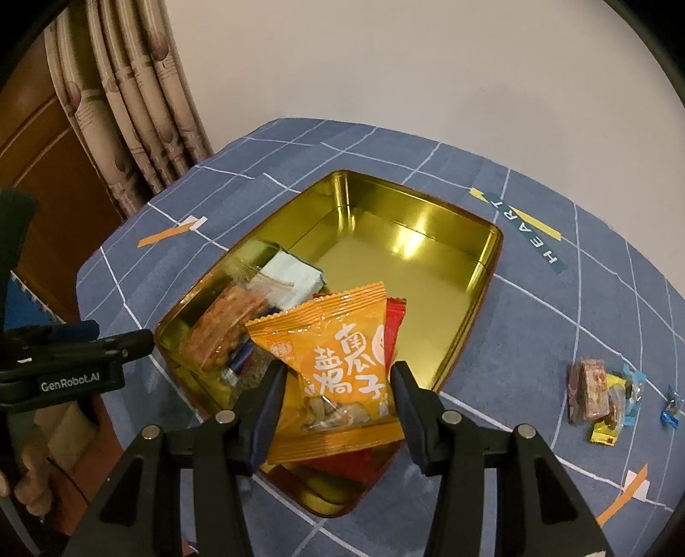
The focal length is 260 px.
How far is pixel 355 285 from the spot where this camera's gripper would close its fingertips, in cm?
10.5

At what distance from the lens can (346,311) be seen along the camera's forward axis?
12.2 centimetres

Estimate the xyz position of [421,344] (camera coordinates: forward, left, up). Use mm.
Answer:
(188, -63, -36)

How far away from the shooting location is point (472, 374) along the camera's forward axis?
0.557 ft

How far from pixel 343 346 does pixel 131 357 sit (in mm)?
139

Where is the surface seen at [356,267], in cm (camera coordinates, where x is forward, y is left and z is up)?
(23.5, -1.7, 2.5)

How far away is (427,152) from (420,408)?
39.7 cm

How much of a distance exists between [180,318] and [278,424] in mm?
129

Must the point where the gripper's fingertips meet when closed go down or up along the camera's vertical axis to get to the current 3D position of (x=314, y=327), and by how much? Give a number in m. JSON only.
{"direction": "up", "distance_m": 0.022}

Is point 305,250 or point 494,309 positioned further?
point 305,250

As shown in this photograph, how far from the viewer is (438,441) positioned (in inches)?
2.61

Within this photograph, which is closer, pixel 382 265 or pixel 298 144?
pixel 382 265

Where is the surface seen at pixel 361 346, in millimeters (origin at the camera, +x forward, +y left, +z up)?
(111, -10, -22)

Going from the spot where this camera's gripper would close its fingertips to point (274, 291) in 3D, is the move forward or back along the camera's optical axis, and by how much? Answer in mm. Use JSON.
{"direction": "forward", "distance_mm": 68}

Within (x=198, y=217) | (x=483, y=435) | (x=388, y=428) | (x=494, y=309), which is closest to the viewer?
(x=483, y=435)

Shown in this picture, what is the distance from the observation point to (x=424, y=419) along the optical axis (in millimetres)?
74

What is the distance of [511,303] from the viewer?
0.651ft

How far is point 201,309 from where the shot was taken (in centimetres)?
19.2

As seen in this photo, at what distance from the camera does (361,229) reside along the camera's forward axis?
26.2 centimetres

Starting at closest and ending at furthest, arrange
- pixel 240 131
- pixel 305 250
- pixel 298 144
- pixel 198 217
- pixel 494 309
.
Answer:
pixel 494 309
pixel 305 250
pixel 198 217
pixel 298 144
pixel 240 131

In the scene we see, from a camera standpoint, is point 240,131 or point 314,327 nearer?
point 314,327

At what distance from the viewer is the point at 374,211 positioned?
10.53 inches

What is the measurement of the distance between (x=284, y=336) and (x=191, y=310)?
113 mm

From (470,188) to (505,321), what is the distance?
0.20m

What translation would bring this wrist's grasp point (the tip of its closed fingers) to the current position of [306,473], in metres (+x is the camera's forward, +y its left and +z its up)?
(0.014, 0.021, -0.080)

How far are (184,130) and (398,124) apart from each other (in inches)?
32.11

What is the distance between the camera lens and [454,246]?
232 mm
